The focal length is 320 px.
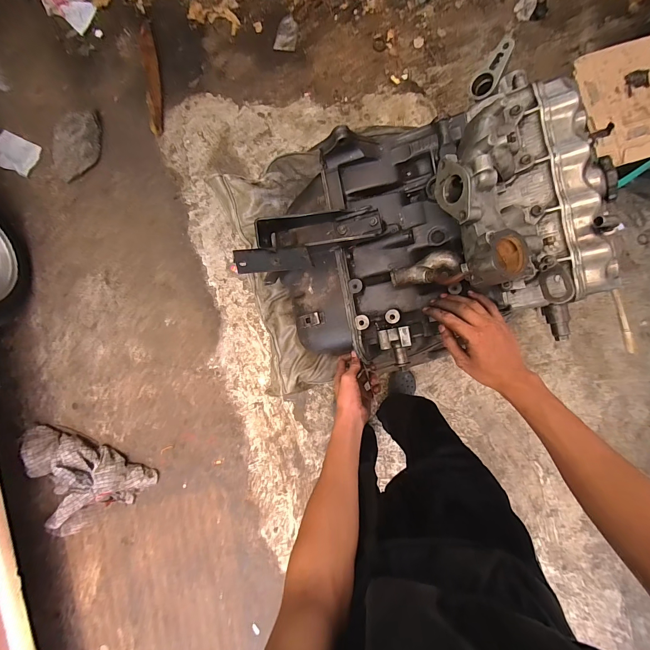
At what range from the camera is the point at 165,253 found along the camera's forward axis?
1.26m

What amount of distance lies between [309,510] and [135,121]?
4.987ft

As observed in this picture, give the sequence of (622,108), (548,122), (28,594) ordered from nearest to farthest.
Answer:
(548,122), (622,108), (28,594)

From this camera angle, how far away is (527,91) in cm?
46.2

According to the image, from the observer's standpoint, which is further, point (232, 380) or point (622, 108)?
point (232, 380)

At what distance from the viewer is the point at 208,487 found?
120.2 centimetres

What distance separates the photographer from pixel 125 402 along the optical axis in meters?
1.21

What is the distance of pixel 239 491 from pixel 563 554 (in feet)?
4.03

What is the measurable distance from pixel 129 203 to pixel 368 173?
1.13 metres

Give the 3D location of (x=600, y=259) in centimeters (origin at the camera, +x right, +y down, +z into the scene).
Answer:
(37.4, -8.9, 43.9)

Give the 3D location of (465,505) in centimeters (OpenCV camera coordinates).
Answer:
(21.6, 27.7, 49.9)

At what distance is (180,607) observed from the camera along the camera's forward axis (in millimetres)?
1193

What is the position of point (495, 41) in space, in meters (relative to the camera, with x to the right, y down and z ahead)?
(0.625, -1.042, 1.189)

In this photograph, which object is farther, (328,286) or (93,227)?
(93,227)

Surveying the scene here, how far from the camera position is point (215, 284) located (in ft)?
4.06

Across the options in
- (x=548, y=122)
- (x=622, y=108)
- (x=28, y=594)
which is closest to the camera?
(x=548, y=122)

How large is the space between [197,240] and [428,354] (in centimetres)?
96.6

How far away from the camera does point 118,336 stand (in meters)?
1.22

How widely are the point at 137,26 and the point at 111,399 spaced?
1.39 meters

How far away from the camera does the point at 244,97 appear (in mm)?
1242

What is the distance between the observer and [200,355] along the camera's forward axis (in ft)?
4.00

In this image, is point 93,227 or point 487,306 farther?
point 93,227

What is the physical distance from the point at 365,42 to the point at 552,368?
1.45m
